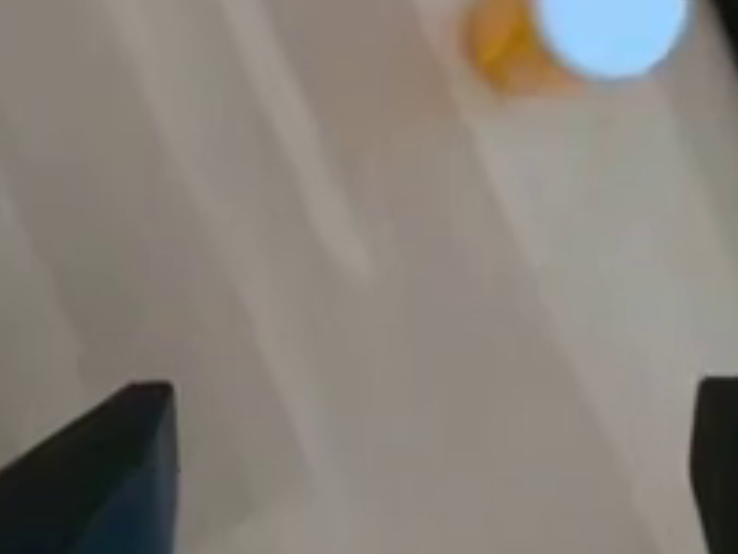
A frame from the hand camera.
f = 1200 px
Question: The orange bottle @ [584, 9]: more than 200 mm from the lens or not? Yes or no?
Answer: yes

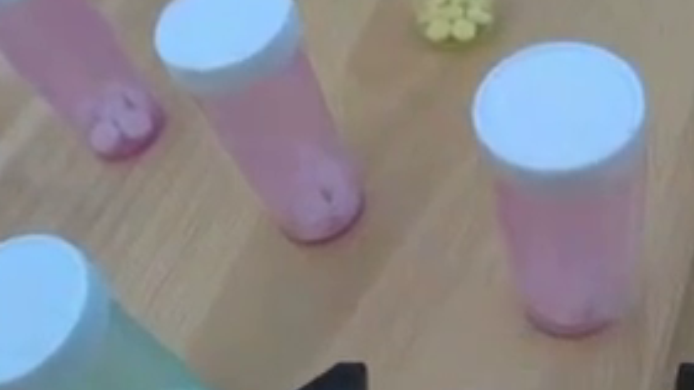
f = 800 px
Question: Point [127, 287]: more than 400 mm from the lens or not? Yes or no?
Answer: no

